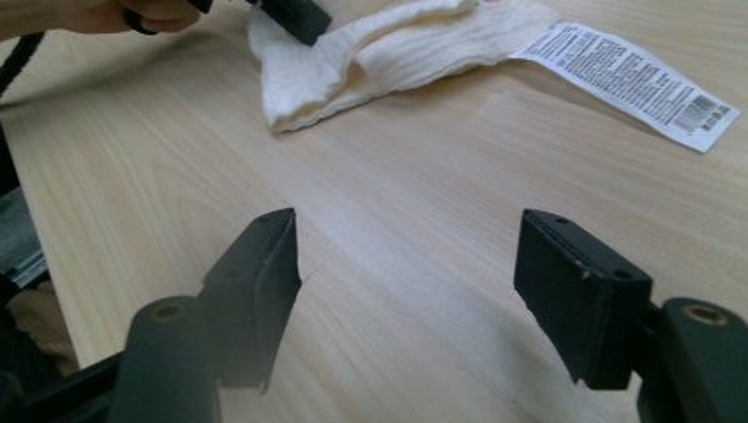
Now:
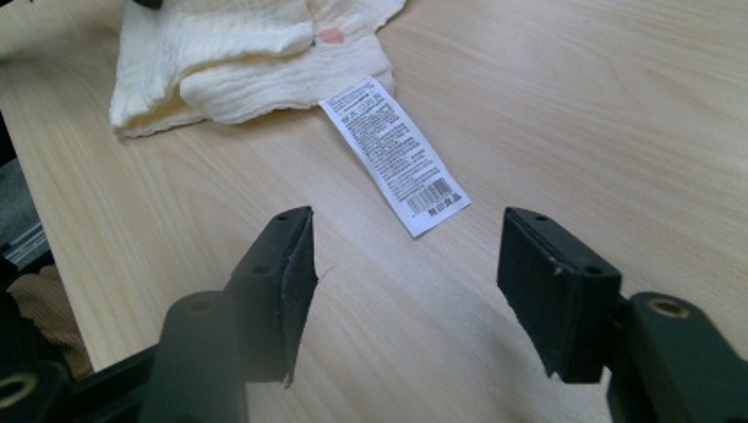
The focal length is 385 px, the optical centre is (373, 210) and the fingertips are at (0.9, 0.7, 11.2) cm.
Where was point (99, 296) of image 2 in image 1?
[89, 301]
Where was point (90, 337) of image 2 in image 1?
[80, 341]
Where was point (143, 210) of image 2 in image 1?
[134, 217]
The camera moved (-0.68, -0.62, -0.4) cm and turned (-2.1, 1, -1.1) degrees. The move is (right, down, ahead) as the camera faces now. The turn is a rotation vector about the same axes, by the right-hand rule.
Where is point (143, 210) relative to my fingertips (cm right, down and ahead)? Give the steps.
In image 1: (134, 217)
Lens distortion: small
Without the rotation = (134, 217) rotated by (2.1, -1, 1.1) degrees = (125, 198)
Disparity in x = 125 - 143 = -18 px
Pixels from centre = 125 - 373 = -248 px
Depth = (focal length · move right - pixels from centre · move ahead) / disparity = (385 · (-0.68) - (-248) · (-0.4)) / (-18) = (-261.8 - 99.2) / (-18) = -361 / (-18) = 20.1 cm
Right of the camera = (x - centre x) · depth / focal length = (143 - 373) · 20.1 / 385 = -12.0 cm
Down from the camera = (y - centre y) · depth / focal length = (210 - 210) · 20.1 / 385 = 0.0 cm
Offset = (right, down, depth) - fingertips = (-12.0, 0.0, 20.1) - (0.9, 0.7, 11.2) = (-12.9, -0.7, 8.9) cm
Between the fingers? no
